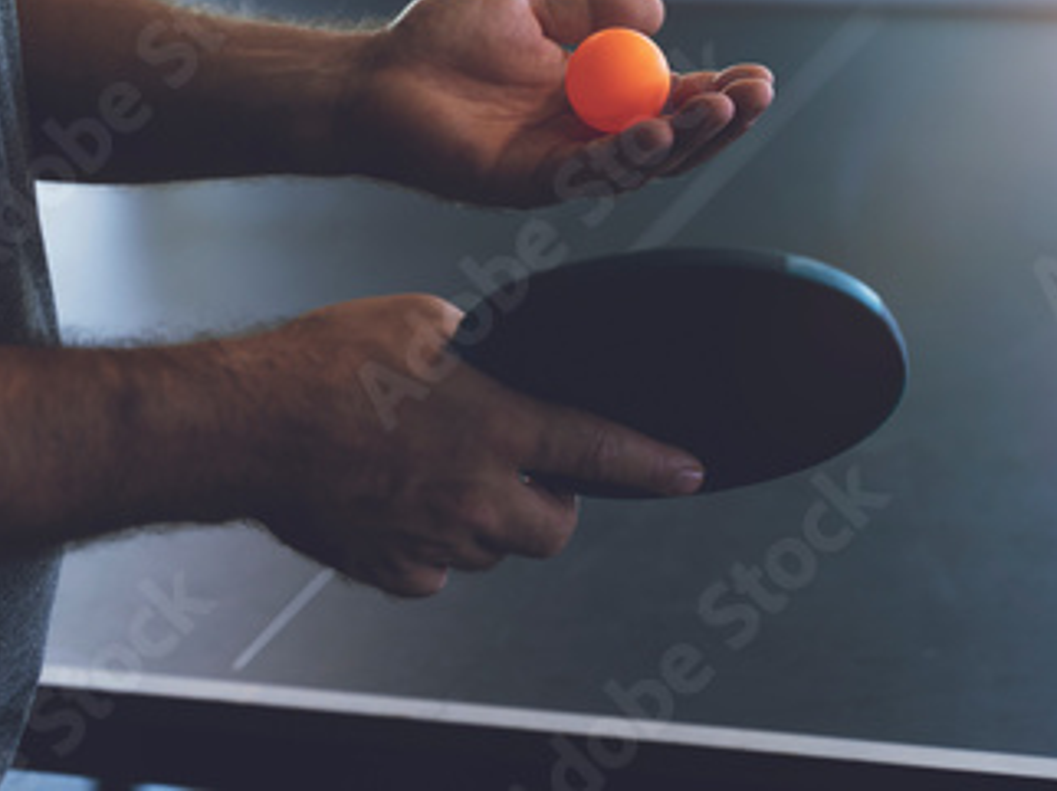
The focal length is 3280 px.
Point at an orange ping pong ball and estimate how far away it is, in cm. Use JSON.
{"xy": [618, 80], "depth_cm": 126.4}
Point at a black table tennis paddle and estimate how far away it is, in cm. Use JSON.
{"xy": [700, 356], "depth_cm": 114.7}
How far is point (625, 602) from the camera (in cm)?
139.4
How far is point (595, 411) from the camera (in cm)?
113.3
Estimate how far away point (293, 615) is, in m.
1.395
